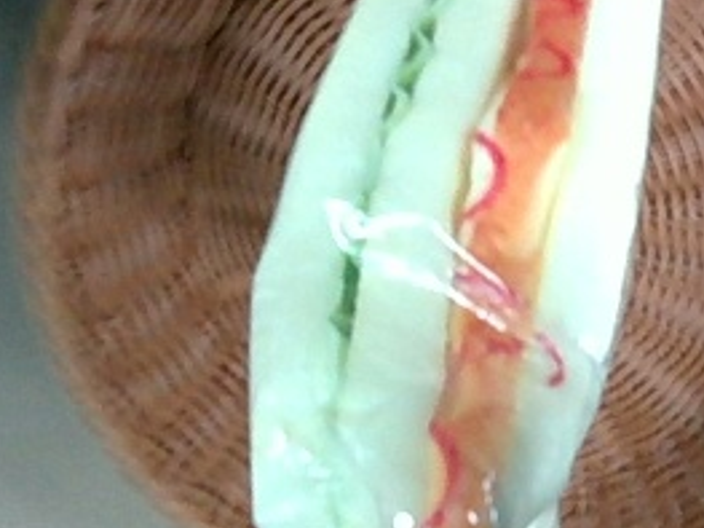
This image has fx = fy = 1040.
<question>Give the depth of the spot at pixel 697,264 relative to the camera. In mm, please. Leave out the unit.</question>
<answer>336</answer>
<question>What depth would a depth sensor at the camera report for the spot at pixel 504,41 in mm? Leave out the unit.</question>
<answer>158</answer>
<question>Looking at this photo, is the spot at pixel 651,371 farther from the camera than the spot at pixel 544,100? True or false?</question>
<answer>true</answer>
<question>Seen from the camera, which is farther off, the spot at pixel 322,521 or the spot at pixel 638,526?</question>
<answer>spot at pixel 638,526</answer>
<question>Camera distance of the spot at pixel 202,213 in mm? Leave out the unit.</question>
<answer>387</answer>
